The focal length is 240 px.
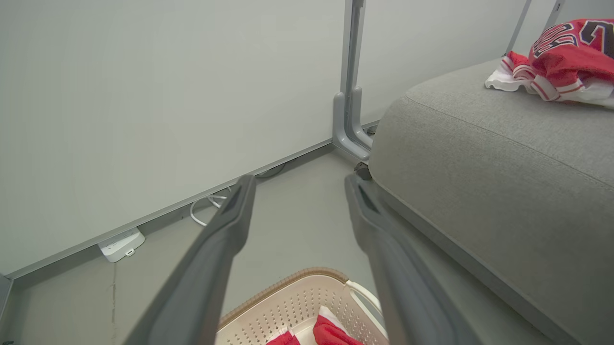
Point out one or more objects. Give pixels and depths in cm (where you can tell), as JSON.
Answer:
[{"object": "red clothing", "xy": [331, 336]}, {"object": "basket", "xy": [307, 280], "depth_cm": 38.6}]

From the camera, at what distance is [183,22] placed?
0.431 m

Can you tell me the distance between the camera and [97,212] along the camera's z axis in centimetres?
51.4

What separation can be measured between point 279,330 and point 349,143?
0.579 metres

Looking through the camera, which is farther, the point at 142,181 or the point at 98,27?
the point at 142,181

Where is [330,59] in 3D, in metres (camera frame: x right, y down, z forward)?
(0.067, -0.298, 0.658)

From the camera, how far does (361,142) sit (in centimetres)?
83.8

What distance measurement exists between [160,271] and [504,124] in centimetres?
76.0

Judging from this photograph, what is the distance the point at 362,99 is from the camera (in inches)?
32.43

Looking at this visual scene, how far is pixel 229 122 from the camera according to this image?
0.585 meters

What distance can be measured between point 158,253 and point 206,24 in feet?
1.825

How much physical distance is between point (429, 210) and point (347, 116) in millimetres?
456

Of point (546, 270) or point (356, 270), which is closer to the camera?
point (546, 270)

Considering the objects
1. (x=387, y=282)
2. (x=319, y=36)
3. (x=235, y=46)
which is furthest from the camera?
(x=319, y=36)

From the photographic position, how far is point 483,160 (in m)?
0.360

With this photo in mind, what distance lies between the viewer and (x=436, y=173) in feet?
1.416

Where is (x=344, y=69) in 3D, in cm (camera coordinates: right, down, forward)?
(11.2, -29.0, 70.5)

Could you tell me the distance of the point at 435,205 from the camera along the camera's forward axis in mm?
457
